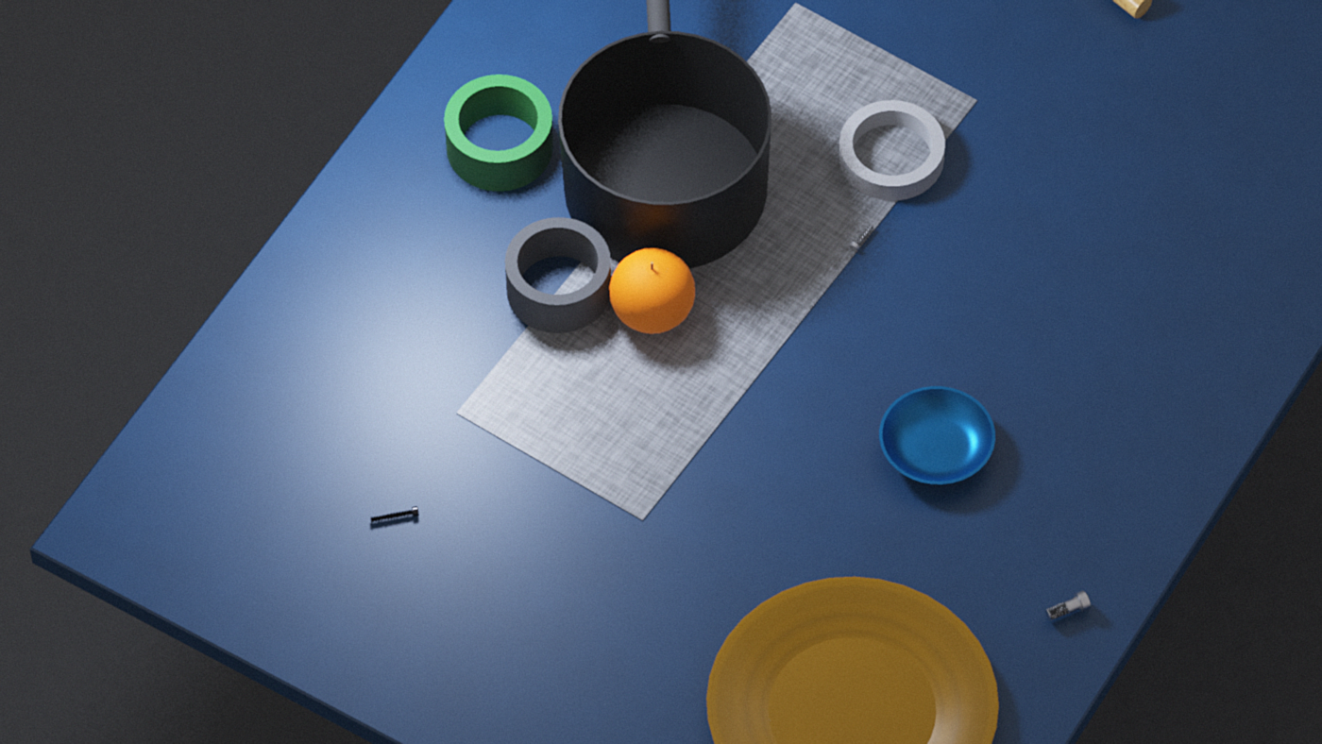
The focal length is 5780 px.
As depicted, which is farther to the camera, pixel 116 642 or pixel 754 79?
pixel 116 642

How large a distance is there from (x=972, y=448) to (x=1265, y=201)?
15.80 inches

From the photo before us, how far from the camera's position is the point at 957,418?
17.585 feet

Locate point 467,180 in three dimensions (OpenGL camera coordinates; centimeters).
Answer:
(-18.4, 18.2, -551.2)

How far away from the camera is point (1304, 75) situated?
5.578 metres

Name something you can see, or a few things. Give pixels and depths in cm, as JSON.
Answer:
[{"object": "pot", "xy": [666, 143], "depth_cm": 553.3}]

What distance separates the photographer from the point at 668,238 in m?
5.409

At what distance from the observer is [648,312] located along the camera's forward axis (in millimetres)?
5367

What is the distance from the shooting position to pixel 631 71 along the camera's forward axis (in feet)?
18.062

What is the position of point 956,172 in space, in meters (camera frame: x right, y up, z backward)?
(0.282, 0.191, -5.519)

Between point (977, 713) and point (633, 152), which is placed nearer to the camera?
point (977, 713)

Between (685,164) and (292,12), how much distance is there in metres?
0.990

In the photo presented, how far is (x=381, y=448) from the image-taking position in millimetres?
5353

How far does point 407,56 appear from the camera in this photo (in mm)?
6355

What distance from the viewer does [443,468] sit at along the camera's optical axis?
5341 mm

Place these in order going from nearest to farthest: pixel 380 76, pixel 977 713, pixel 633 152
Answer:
pixel 977 713 < pixel 633 152 < pixel 380 76

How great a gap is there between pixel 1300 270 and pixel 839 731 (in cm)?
66.7

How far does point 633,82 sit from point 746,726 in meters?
0.693
